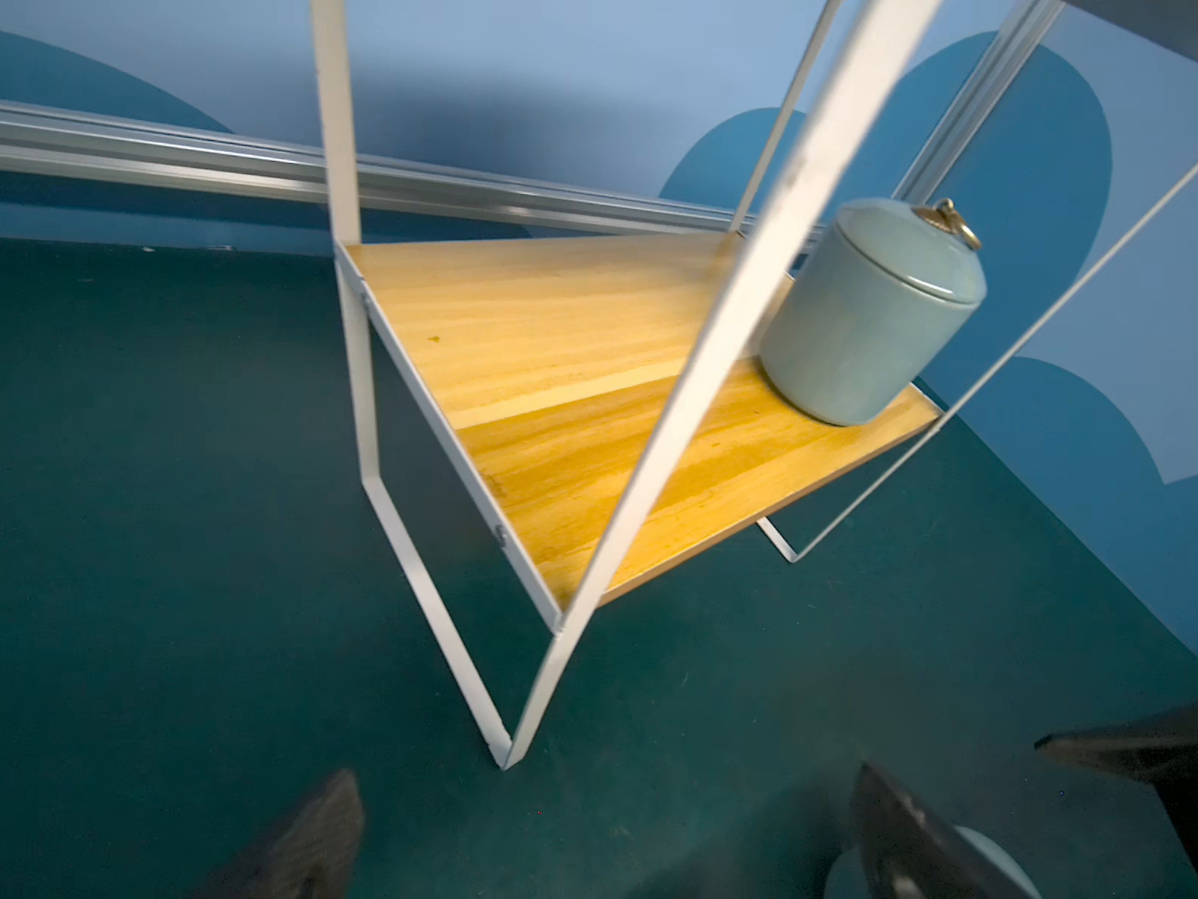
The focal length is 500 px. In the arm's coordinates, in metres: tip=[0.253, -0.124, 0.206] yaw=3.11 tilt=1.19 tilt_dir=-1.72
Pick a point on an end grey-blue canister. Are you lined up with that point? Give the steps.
End grey-blue canister: at (890, 285)
Spot straight below the gripper: (483, 874)
Offset right in the picture ≈ 0.111 m
Offset up in the picture ≈ 0.167 m
Picture right, in the arm's axes = (cos(yaw), sin(yaw)) = (cos(3.11), sin(3.11)) = (-1.000, 0.032)
Picture up, in the arm's axes = (-sin(yaw), cos(yaw)) = (-0.032, -1.000)
Move = offset right × picture right + offset up × picture up = 0.111 × (-1.000, 0.032) + 0.167 × (-0.032, -1.000) = (-0.116, -0.163) m
Goal = tip + move = (0.253, -0.124) + (-0.116, -0.163) = (0.137, -0.287) m
Length of the move = √((-0.116)² + (-0.163)²) = 0.200 m
Lined up (within 0.02 m)? 0.200 ≥ 0.02, so no
